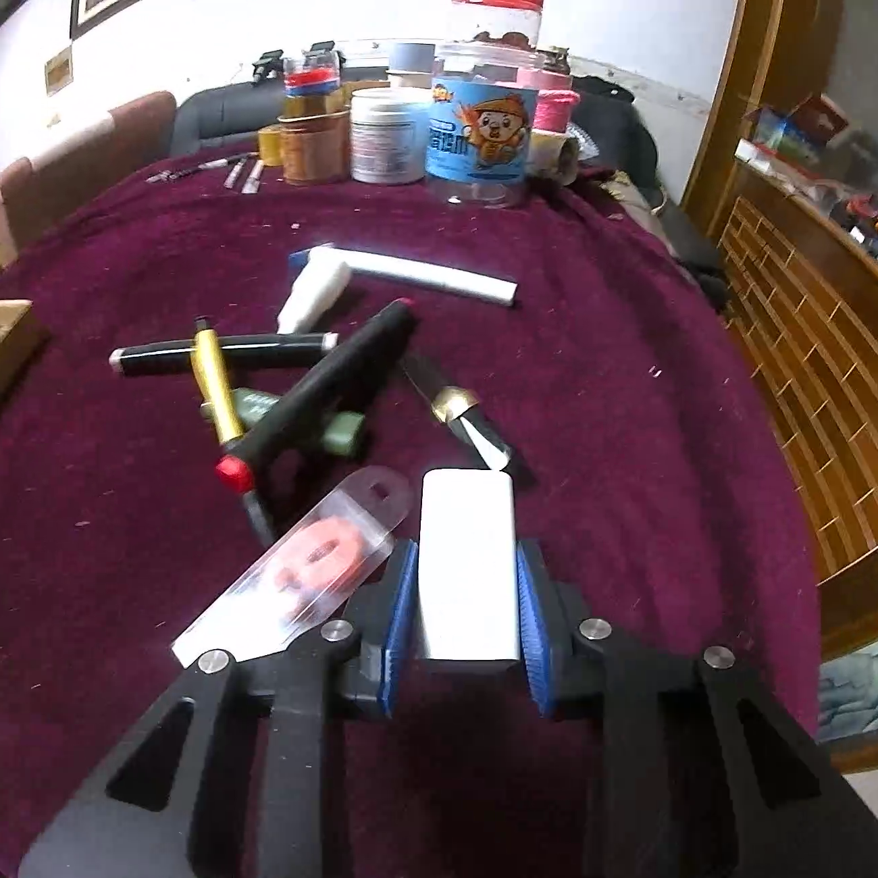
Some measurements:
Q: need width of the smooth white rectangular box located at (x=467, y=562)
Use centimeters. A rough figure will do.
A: 3 cm
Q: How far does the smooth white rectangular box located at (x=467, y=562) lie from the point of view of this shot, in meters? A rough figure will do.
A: 0.11 m
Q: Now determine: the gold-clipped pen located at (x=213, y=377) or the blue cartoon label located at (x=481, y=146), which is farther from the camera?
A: the blue cartoon label
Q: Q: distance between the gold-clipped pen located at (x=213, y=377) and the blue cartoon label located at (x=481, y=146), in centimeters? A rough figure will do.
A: 29 cm
